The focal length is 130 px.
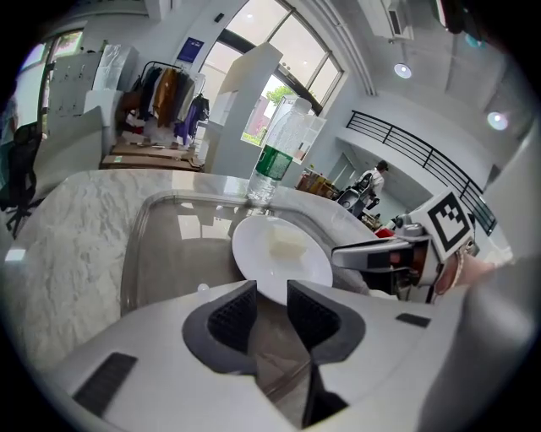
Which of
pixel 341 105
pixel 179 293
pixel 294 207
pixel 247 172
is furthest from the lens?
pixel 341 105

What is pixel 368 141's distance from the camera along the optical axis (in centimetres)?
326.5

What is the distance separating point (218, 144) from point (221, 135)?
107 mm

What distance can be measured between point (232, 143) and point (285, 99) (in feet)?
10.596

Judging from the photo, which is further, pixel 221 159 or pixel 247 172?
pixel 247 172

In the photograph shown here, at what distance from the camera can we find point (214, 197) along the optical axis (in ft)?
0.717

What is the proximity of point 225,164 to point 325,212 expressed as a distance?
1.394m

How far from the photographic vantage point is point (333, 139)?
4019 millimetres

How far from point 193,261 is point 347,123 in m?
5.897

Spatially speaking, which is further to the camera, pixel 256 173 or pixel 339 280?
pixel 256 173

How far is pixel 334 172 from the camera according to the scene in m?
5.480

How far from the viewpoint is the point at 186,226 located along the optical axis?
14.2cm

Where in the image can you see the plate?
[279, 253]

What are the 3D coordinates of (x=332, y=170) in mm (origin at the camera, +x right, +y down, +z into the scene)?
(2802, -2161, 5404)

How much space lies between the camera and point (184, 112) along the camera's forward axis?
1425 mm

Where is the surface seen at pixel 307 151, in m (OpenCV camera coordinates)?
(0.775, -1.459, 2.582)

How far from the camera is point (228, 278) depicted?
121 millimetres

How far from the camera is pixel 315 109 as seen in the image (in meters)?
3.154
